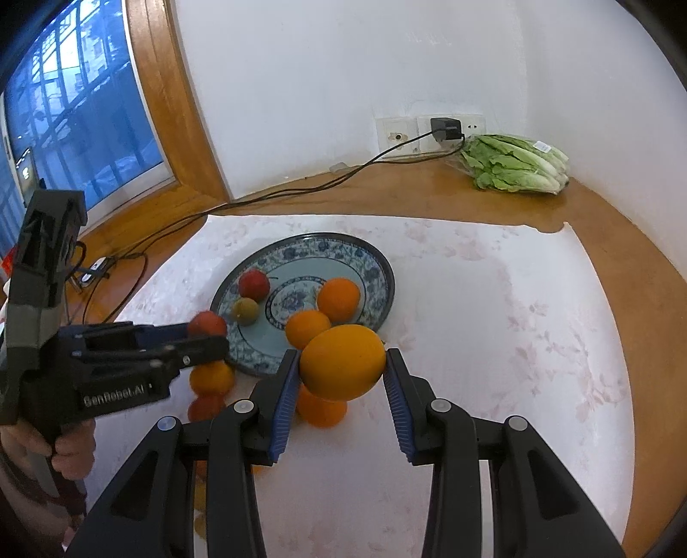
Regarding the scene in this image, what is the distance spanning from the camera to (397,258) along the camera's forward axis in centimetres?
27.4

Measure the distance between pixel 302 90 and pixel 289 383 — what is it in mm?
512

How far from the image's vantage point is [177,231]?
0.462 metres

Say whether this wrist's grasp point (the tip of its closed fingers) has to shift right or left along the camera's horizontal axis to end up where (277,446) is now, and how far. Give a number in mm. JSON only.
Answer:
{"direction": "left", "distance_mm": 21}

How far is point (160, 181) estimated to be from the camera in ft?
1.665

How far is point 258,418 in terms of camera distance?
72mm

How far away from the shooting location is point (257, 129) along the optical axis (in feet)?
1.404

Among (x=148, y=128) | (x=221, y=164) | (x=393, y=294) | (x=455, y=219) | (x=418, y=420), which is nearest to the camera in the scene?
(x=418, y=420)

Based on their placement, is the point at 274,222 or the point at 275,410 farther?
the point at 274,222

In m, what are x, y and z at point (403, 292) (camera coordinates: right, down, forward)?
(0.054, 0.004, 0.238)

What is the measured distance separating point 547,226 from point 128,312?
60.7 cm

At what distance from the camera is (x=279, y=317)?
234 millimetres

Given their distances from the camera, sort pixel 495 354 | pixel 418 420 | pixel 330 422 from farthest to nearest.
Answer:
pixel 495 354, pixel 330 422, pixel 418 420

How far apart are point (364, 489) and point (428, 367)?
9.7 cm

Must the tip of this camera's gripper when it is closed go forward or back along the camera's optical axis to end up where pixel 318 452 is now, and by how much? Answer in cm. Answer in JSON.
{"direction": "forward", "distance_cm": 2.1}

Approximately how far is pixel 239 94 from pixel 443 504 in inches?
22.46

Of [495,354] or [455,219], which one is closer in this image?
[495,354]

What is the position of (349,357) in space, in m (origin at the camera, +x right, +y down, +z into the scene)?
(0.002, 0.028, 0.104)

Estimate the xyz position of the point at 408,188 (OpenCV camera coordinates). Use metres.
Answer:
(0.105, -0.164, 0.404)

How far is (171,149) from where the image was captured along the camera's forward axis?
0.391m

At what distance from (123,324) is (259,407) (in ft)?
0.551

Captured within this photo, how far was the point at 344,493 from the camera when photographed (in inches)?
5.01

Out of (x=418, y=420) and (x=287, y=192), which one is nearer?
(x=418, y=420)

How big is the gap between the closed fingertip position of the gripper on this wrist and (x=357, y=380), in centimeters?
2.8

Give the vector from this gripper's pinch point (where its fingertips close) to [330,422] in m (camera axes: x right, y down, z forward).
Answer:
(-0.009, 0.045, 0.016)

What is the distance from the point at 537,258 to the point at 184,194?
2.024 feet

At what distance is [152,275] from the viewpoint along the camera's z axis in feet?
1.138
